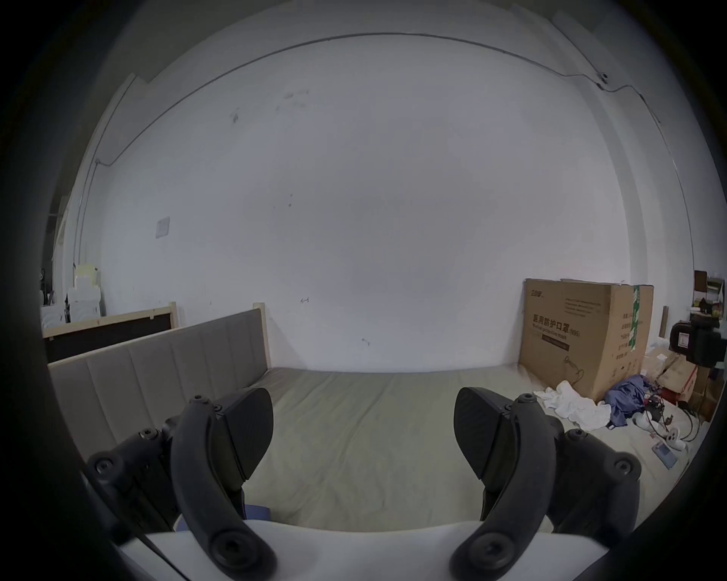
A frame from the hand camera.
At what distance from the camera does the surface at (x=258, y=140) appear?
1.11 m
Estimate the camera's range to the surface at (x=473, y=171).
0.99 m
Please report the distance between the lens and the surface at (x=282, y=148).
1.10 m
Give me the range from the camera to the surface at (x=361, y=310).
1.12 m
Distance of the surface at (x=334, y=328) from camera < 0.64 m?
no
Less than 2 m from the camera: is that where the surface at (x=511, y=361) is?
yes
